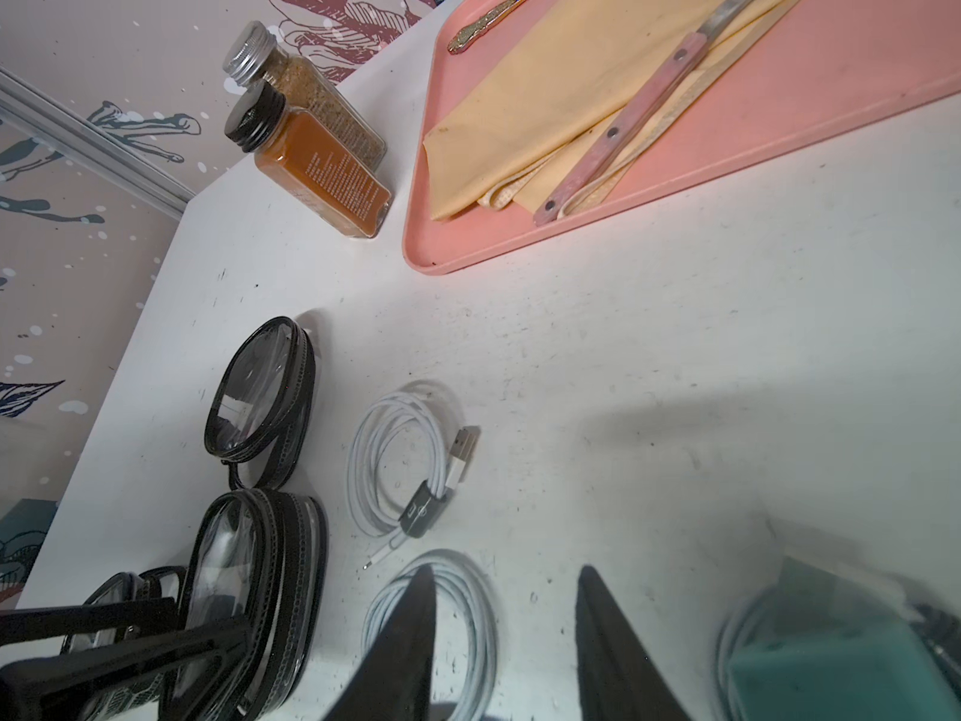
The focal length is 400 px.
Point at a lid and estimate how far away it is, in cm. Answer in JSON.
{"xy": [261, 106], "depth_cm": 24.7}
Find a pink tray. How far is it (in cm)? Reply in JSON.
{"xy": [853, 61], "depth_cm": 16.9}
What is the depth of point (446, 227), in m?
0.275
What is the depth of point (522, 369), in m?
0.205
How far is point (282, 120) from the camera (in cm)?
25.6
